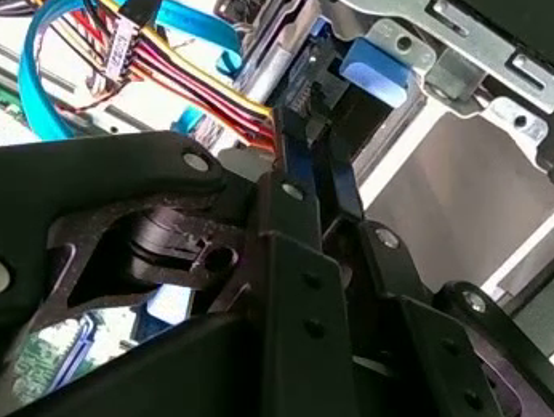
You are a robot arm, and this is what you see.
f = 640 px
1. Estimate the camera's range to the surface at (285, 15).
About 198 millimeters.
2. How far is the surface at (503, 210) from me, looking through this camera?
About 214 millimeters.
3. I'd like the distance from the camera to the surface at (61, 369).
About 392 millimeters.
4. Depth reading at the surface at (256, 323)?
About 87 millimeters.
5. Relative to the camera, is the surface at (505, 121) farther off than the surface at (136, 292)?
Yes.
